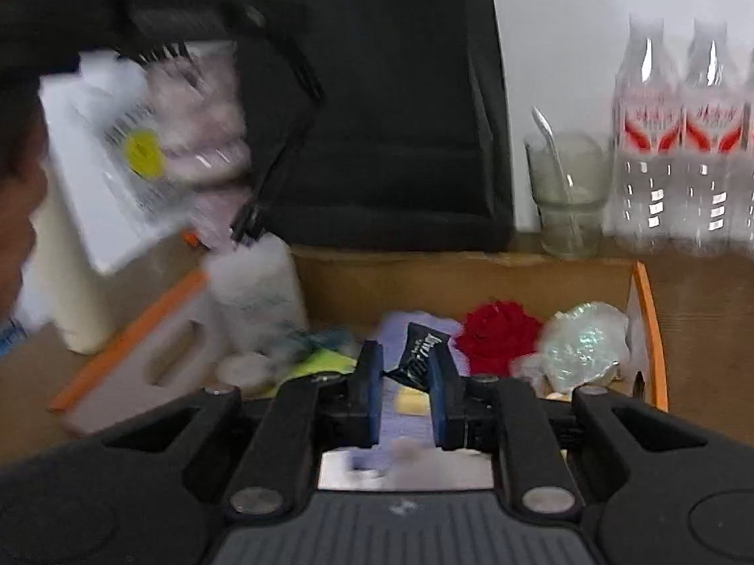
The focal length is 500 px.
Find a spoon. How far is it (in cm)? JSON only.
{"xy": [552, 148], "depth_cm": 46.1}
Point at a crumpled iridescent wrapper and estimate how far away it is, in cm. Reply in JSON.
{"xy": [584, 344], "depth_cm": 27.9}
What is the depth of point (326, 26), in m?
0.409
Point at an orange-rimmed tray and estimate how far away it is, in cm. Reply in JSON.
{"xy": [647, 324], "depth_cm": 25.4}
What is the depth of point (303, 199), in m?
0.496
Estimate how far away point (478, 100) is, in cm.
38.1
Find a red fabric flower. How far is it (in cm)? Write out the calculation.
Location: (500, 334)
Opposite edges: (472, 310), (517, 360)
Size in the image = sqrt((517 - 472)^2 + (360 - 310)^2) = 67 px
Actual size: about 4.6 cm
Depth = focal length * actual size / size in the image = 500 * 4.6 / 67 = 34.3 cm
